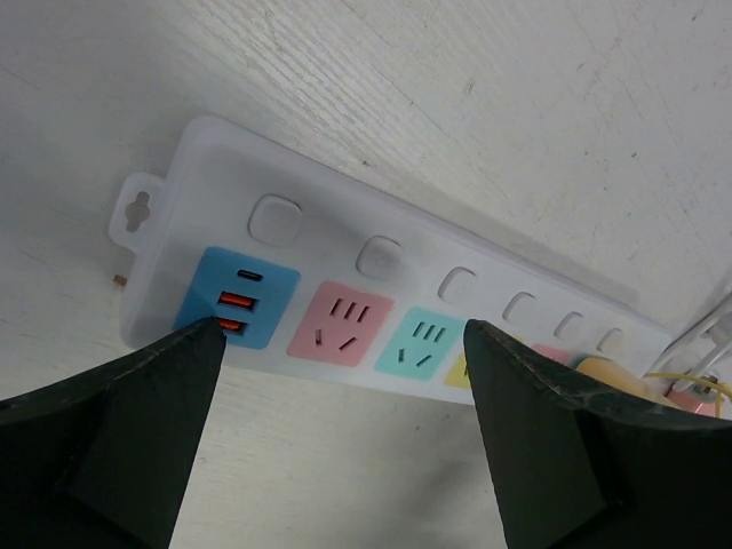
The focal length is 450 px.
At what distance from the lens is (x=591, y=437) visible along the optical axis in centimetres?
6.8

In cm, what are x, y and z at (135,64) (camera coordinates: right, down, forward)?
(-6.7, -6.5, 13.4)

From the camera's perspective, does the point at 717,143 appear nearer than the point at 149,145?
No

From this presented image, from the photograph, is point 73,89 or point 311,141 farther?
point 311,141

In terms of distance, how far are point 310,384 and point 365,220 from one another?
10.4 cm

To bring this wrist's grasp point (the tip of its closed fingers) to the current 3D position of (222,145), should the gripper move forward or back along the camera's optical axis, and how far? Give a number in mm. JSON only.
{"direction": "back", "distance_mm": 24}

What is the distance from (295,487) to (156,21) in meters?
0.236

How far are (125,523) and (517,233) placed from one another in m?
0.201

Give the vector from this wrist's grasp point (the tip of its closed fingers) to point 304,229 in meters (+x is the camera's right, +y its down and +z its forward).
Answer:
(-0.012, -0.033, -0.002)

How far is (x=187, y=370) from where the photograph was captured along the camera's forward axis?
120mm

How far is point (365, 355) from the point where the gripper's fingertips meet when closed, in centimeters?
3.9

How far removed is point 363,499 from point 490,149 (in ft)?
0.742

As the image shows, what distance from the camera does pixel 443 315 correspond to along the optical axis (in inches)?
7.51

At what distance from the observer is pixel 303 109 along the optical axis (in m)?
0.159

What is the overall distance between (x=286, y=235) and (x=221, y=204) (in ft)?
0.074

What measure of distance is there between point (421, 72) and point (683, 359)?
349mm

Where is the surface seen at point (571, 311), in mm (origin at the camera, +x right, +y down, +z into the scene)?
(110, 17, 230)

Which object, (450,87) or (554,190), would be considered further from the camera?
(554,190)

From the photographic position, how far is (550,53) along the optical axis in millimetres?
185

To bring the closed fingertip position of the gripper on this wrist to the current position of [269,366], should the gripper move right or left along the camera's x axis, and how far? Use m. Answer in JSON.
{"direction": "left", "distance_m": 0.028}

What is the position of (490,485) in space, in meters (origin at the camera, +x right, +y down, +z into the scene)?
(0.103, 0.160, 0.345)

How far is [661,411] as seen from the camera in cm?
7.3

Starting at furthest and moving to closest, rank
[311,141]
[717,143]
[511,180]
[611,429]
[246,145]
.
[717,143], [511,180], [311,141], [246,145], [611,429]

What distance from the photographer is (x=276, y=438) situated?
233 mm

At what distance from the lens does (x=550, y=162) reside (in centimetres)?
21.3

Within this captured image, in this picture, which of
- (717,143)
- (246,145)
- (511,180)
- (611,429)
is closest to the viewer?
(611,429)

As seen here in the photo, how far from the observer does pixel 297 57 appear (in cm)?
15.0
